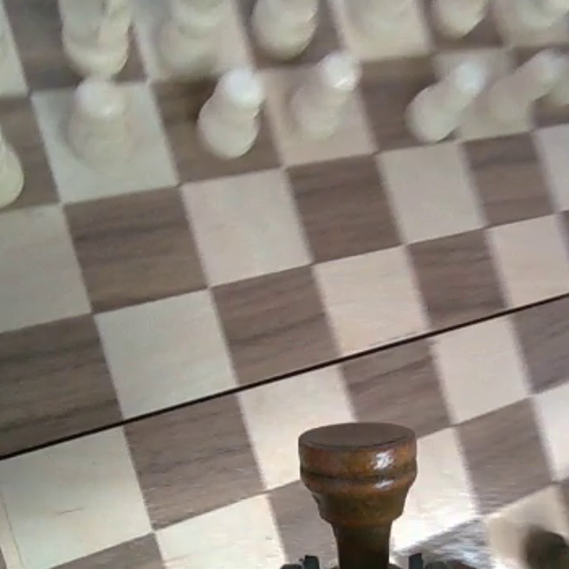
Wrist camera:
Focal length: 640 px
How broad is the squares at <162, 347>? [m] A rough figure will do. -> 0.03 metres
